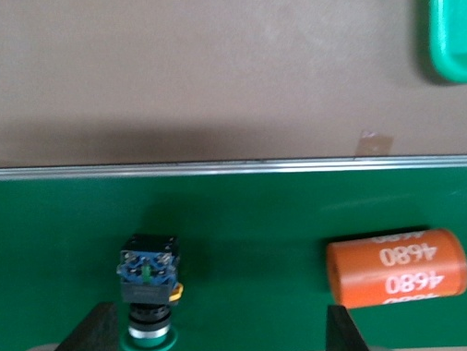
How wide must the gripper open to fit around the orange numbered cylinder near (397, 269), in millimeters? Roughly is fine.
45 mm
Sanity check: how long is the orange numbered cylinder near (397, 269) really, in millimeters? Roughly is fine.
93 mm
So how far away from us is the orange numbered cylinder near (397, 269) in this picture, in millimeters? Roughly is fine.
236 mm
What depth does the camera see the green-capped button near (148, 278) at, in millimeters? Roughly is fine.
232 mm
